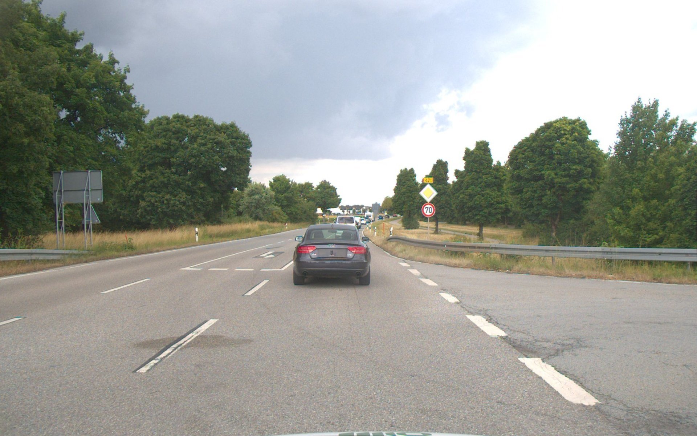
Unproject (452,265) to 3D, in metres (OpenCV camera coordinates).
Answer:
(3.34, 1.64, 19.90)

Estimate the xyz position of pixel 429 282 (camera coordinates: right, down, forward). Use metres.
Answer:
(1.87, 1.60, 14.57)

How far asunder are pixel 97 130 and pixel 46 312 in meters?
26.4

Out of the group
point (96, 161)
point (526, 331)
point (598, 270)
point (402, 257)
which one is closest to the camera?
point (526, 331)

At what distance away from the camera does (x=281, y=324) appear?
8521mm

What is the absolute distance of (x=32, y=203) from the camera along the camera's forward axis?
25307 mm

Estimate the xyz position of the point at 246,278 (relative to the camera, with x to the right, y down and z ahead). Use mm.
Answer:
(-2799, 1589, 15241)

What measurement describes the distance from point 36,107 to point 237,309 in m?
12.6

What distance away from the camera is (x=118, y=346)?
7.03 m

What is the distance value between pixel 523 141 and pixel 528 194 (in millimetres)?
4470

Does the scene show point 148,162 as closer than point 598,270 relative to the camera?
No

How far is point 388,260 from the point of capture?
22123 mm

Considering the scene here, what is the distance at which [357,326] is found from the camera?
331 inches

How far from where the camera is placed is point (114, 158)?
3200cm

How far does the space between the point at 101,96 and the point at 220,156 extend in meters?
19.4

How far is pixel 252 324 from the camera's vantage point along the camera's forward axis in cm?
862

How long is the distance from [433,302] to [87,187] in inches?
749

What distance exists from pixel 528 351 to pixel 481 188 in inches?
2247

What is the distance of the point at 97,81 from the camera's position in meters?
30.5

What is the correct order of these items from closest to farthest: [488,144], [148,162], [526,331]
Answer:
[526,331] → [148,162] → [488,144]

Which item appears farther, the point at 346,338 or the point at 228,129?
the point at 228,129

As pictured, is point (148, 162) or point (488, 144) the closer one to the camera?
point (148, 162)

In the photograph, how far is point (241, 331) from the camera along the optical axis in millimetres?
7953
